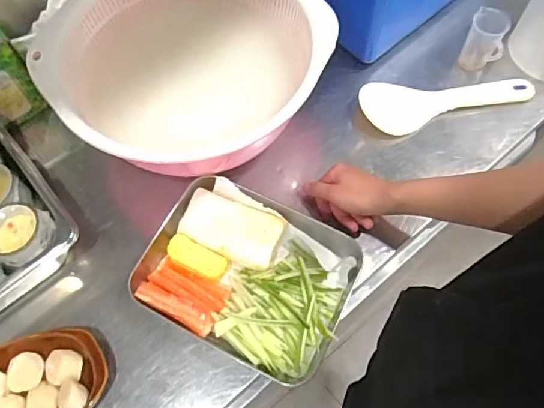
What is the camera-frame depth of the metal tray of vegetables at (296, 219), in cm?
61.5
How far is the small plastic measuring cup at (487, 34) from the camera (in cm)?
73.9
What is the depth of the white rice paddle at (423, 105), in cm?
73.9
